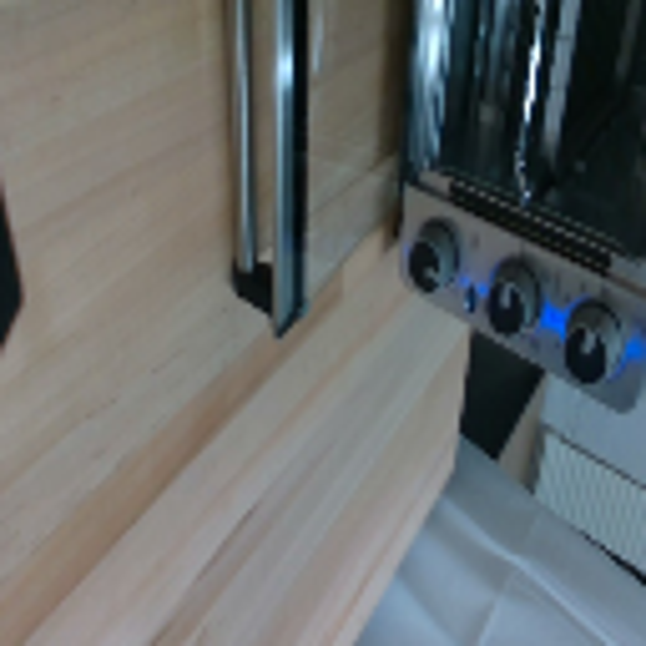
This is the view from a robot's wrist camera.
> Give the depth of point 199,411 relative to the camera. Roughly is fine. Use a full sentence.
Point 199,411 appears at a camera distance of 38 cm.
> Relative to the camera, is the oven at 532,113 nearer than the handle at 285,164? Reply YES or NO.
NO
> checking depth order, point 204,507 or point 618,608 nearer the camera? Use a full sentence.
Comparing how far point 204,507 and point 618,608 are from the camera, the nearer is point 204,507.
